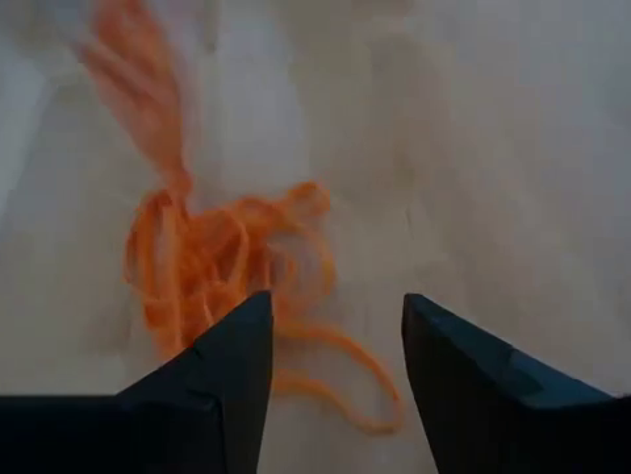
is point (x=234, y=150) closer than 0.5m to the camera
yes
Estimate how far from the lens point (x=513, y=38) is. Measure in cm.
22.8
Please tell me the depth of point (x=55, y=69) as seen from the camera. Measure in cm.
30.2
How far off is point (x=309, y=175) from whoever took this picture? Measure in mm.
197
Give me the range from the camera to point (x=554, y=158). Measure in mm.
179
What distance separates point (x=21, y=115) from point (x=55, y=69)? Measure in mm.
50
